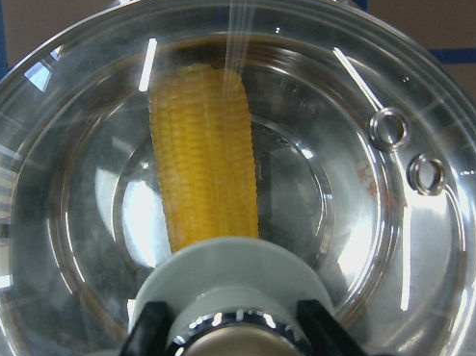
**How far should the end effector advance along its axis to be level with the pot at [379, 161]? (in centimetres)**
Around 6.5 centimetres to go.

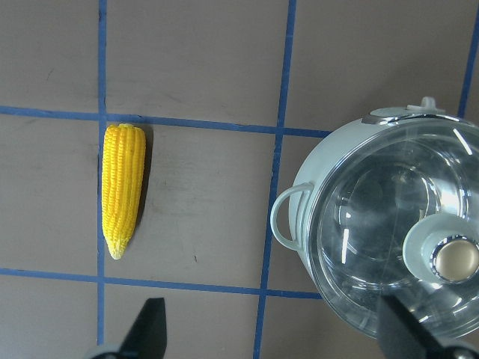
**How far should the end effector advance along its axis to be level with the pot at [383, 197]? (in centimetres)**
Around 28.2 centimetres to go.

